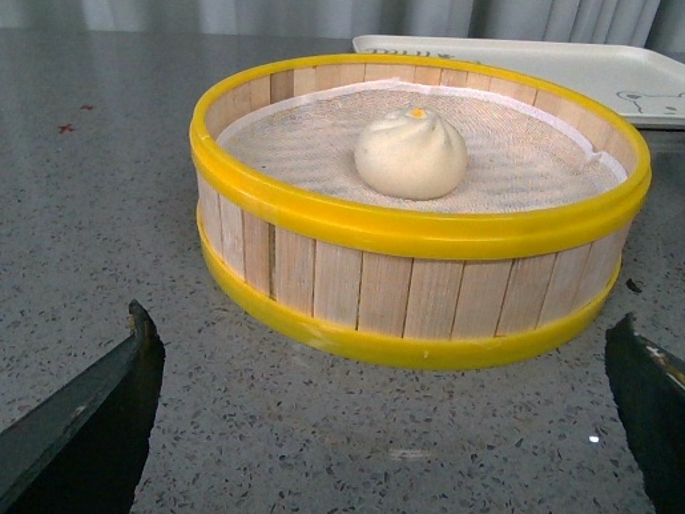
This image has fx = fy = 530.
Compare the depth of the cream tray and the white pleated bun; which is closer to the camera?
In the comparison between the cream tray and the white pleated bun, the closer to the camera is the white pleated bun.
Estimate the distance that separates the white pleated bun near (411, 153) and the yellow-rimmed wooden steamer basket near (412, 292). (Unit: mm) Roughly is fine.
The distance separating the white pleated bun and the yellow-rimmed wooden steamer basket is roughly 89 millimetres.
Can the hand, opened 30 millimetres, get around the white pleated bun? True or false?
false
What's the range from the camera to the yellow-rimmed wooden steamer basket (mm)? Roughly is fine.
The z-distance from the camera to the yellow-rimmed wooden steamer basket is 186 millimetres.
